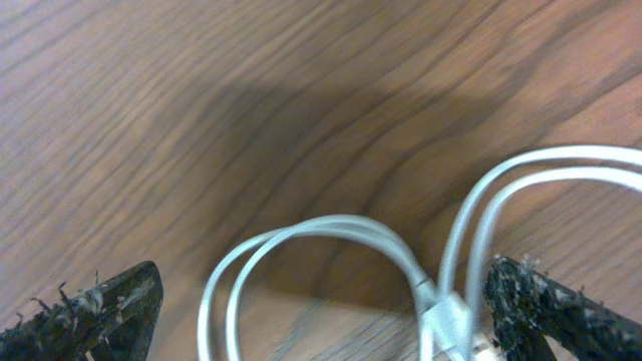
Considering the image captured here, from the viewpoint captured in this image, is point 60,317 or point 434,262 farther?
point 434,262

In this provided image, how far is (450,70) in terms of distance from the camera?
0.433 feet

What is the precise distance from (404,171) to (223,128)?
82 mm

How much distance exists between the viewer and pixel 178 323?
136mm

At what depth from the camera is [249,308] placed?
131mm

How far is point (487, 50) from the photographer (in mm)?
131

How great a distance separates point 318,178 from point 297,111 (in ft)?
0.103

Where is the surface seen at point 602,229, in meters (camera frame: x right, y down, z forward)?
(0.099, 0.017, 0.113)

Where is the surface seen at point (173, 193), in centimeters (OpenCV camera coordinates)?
(-6.5, 0.6, 14.6)

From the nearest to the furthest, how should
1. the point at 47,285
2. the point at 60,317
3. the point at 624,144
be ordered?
1. the point at 60,317
2. the point at 624,144
3. the point at 47,285

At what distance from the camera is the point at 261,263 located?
0.437 feet

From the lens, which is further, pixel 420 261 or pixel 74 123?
pixel 74 123

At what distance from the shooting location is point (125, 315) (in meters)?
0.077

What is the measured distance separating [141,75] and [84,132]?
0.041m

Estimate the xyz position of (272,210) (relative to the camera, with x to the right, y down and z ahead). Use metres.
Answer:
(-0.019, 0.013, 0.136)

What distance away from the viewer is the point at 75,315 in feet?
0.219

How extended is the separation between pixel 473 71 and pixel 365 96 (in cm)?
4.4

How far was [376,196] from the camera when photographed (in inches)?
5.08

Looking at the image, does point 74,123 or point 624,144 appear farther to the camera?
point 74,123

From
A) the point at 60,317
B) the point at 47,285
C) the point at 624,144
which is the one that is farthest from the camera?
the point at 47,285

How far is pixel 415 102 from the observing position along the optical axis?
13.2 centimetres

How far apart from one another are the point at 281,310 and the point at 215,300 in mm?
29

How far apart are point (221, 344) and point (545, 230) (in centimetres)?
13.1
